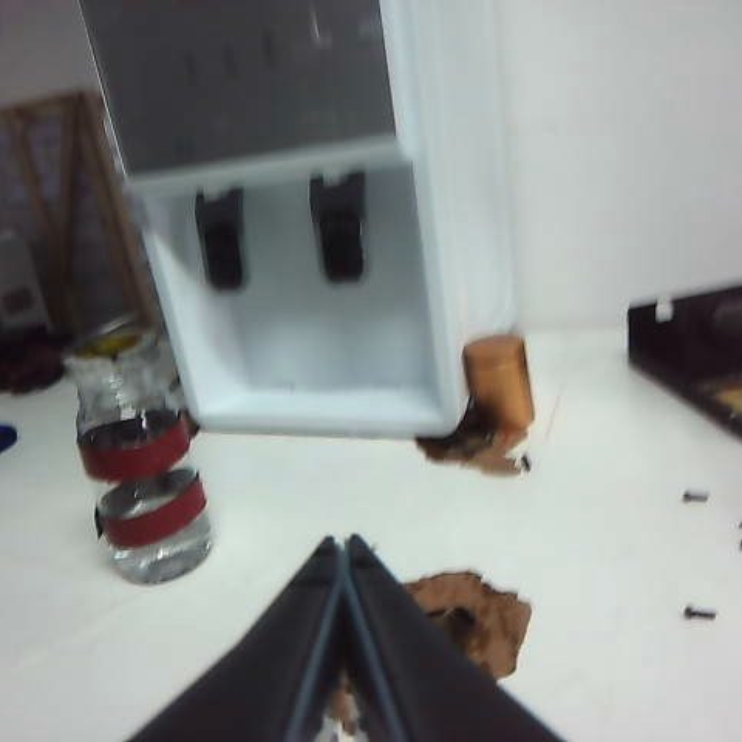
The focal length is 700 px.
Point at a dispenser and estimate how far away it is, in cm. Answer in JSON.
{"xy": [291, 218], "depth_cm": 55.7}
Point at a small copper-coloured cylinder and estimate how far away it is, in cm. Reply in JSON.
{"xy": [501, 381], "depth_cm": 52.9}
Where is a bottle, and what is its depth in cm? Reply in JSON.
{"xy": [138, 450], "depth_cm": 41.2}
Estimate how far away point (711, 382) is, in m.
0.533
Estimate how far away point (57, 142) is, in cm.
224.0
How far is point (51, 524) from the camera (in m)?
0.530
